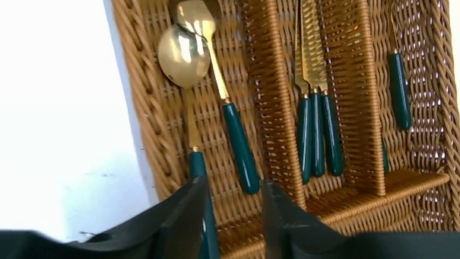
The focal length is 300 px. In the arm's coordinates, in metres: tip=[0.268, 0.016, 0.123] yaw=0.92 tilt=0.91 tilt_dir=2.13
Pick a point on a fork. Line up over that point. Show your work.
Fork: at (400, 93)
Going straight down, the gripper lands at: (183, 164)
Error right in the image ≈ 0.228 m
Error up in the image ≈ 0.069 m
Image right, in the arm's axes = (cos(yaw), sin(yaw)) = (cos(0.92), sin(0.92)) = (0.606, 0.796)
Image up, in the arm's axes = (-sin(yaw), cos(yaw)) = (-0.796, 0.606)
Move = error right × image right + error up × image up = 0.228 × (0.606, 0.796) + 0.069 × (-0.796, 0.606) = (0.083, 0.223) m
Target = tip + move = (0.268, 0.016) + (0.083, 0.223) = (0.351, 0.239) m
Length of the move = √(0.083² + 0.223²) = 0.238 m
Lined up before moving (within 0.02 m)? 0.238 ≥ 0.02, so no
